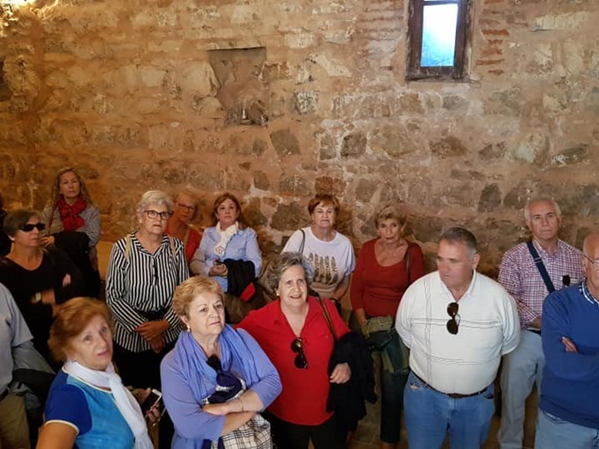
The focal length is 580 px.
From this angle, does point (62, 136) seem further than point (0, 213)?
Yes

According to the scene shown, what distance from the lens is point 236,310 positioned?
3.63 meters

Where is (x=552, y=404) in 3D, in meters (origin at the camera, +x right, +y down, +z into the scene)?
(1.05, 0.75, 2.43)

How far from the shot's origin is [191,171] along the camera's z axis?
16.5 feet

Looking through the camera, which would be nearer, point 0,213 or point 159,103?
point 0,213

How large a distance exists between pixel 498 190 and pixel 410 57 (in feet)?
3.70

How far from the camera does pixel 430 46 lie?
13.4 feet

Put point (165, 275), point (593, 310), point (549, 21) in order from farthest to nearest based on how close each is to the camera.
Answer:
point (549, 21)
point (165, 275)
point (593, 310)

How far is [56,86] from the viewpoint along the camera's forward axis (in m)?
5.38

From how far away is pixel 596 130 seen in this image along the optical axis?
3.77 m

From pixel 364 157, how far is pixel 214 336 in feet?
8.12

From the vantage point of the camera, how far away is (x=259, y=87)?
4681 mm

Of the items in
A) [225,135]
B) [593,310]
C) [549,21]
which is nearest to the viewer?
[593,310]

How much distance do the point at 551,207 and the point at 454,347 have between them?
1094 millimetres

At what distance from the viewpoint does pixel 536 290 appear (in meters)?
3.05

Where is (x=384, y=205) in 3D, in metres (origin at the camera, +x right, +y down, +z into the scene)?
(0.62, -0.14, 4.23)

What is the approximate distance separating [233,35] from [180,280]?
7.67 feet

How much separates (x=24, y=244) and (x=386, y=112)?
2603mm

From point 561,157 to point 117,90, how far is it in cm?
368

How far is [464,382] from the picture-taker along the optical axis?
2485 mm

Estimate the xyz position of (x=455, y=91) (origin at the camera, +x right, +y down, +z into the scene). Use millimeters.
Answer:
(1081, -923, 4040)

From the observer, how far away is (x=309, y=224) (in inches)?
185

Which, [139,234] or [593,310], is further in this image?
[139,234]
